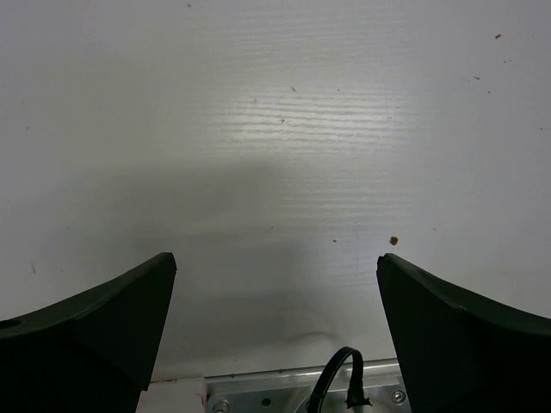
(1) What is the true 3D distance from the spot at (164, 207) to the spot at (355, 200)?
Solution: about 12.1 centimeters
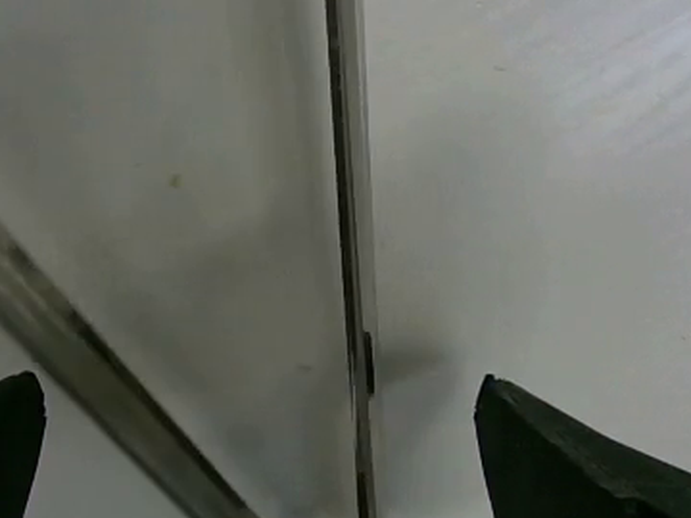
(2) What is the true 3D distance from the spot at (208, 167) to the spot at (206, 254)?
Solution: about 1.8 centimeters
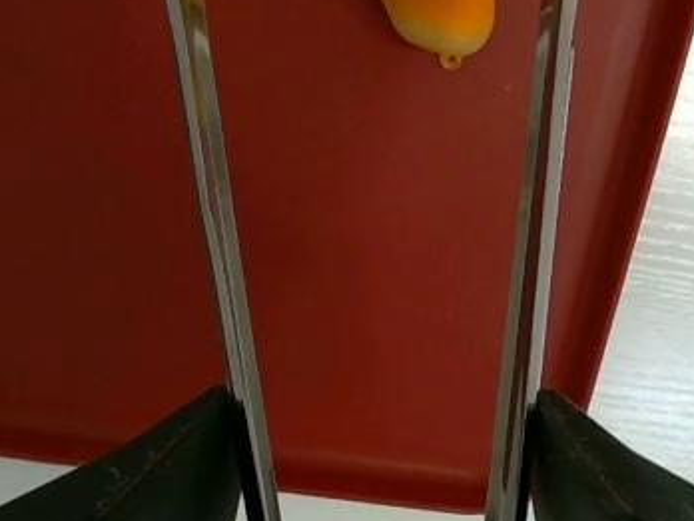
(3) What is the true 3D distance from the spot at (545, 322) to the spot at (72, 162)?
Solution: about 15.2 centimeters
